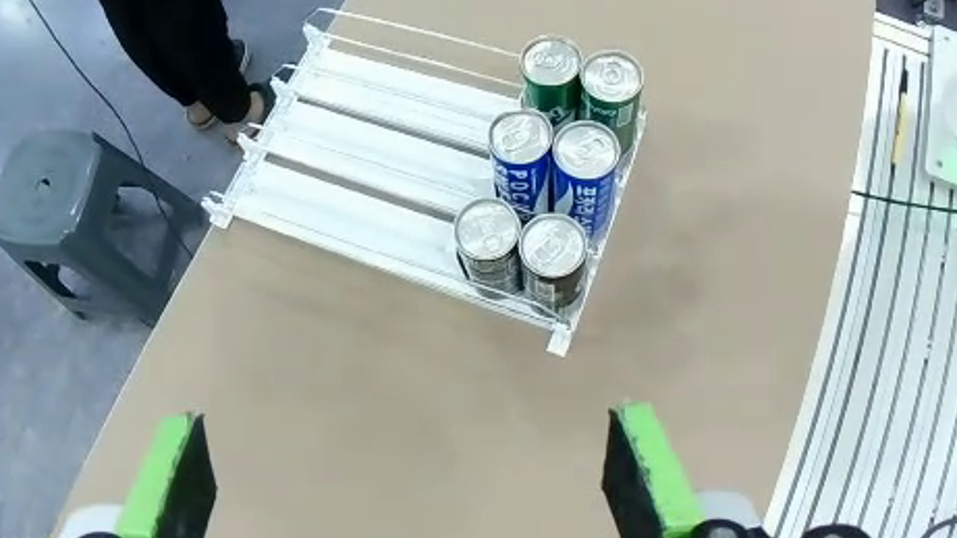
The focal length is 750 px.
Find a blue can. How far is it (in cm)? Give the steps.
Position in the image: (520, 133)
Edge pixels: (493, 166), (551, 166)
Size in the image = 551 - 493 = 58 px
Physical size ≈ 4.6 cm
Depth = focal length * physical size / size in the image = 750 * 4.6 / 58 = 59.5 cm
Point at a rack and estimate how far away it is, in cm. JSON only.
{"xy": [362, 165], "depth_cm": 74.7}
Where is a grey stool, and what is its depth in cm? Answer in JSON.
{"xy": [63, 179], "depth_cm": 138.6}
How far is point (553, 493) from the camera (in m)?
0.585
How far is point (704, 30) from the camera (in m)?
0.754
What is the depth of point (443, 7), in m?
0.822
